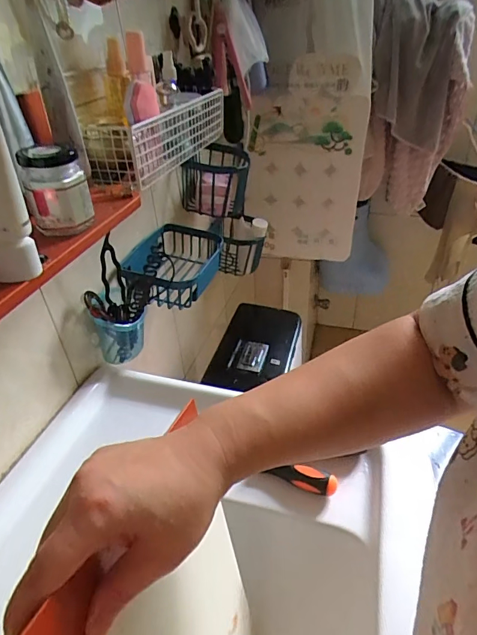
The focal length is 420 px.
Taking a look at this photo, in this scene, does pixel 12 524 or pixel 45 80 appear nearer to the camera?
pixel 45 80

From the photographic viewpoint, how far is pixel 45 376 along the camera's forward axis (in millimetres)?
524

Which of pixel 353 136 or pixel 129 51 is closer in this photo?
pixel 129 51

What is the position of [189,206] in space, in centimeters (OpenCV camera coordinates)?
(-10.1, -22.9, 87.7)

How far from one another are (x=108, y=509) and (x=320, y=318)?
170.7 centimetres

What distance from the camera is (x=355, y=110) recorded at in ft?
3.155

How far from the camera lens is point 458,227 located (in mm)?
1182

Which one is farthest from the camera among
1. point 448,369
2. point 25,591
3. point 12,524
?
point 12,524

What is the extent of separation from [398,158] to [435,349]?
98.8cm

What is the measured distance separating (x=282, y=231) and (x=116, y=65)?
702mm

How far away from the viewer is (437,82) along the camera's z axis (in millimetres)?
978

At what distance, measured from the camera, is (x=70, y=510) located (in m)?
0.216

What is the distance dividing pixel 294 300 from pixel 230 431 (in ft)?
4.793

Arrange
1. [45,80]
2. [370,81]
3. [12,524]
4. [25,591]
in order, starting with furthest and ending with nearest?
[370,81], [12,524], [45,80], [25,591]

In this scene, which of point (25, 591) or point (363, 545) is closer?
point (25, 591)

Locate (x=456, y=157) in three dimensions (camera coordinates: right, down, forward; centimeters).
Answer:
(74.9, -55.1, 145.9)

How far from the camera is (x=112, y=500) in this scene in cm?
21.9

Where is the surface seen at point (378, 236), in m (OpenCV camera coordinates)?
(0.502, -0.290, 1.522)

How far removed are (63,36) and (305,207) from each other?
76.4cm

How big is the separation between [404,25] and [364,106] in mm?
166

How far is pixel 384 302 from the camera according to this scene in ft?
5.808

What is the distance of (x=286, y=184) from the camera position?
1099 millimetres

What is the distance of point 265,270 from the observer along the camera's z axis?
4.808 ft
